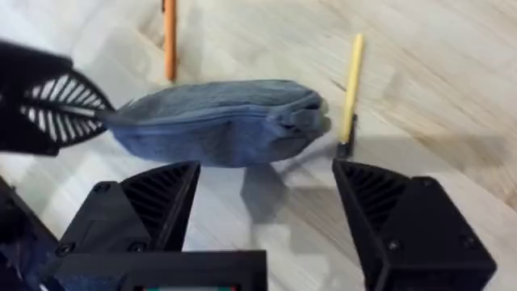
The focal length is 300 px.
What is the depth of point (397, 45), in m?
0.298
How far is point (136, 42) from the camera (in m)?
0.374
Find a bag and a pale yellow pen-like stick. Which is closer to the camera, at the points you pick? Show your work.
Bag: at (245, 124), depth ≈ 25.6 cm
Pale yellow pen-like stick: at (359, 40), depth ≈ 30.1 cm
Comparison: 25.6 < 30.1
Closer: bag
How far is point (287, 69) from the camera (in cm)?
32.5
